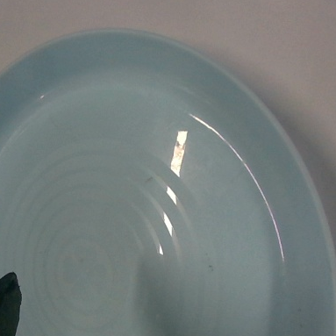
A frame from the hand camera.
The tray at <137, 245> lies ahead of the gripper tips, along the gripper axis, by 2.4 cm.
